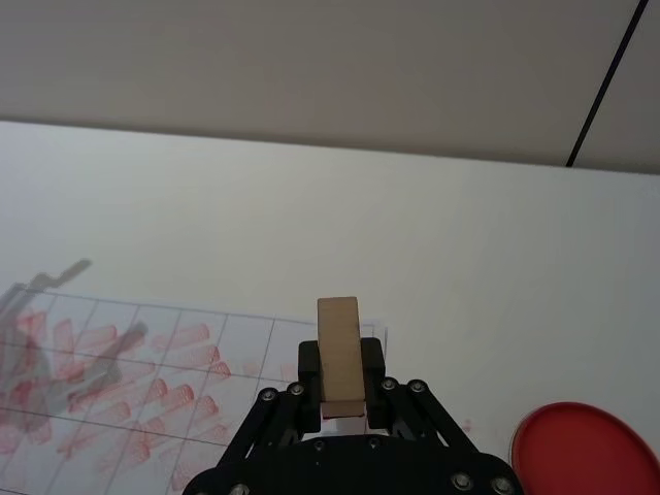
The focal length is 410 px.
[request] I'd like the distance from the camera to point (589, 175). Reply in plain English.
[reply] Point (589, 175) has a depth from the camera of 32.8 cm.
[request] For this image, is point (366, 138) less than 20 cm away from the camera?
[reply] no
[request] Depth reading at point (56, 85)? Reply in plain English.
[reply] The z-distance from the camera to point (56, 85) is 42.1 cm.
[request] How far is point (72, 108) from me, looking through this camera? Reply in plain English.
[reply] In camera coordinates, point (72, 108) has a depth of 43.8 cm.
[request] In this picture, how far from the camera is point (270, 238)? Reply in plain English.
[reply] The camera is separated from point (270, 238) by 30.8 cm.
[request] Are the camera and point (405, 295) separated by more than 60 cm?
[reply] no
[request] Distance of point (84, 397) from the lens? Reply in plain English.
[reply] Relative to the camera, point (84, 397) sits at a depth of 25.5 cm.
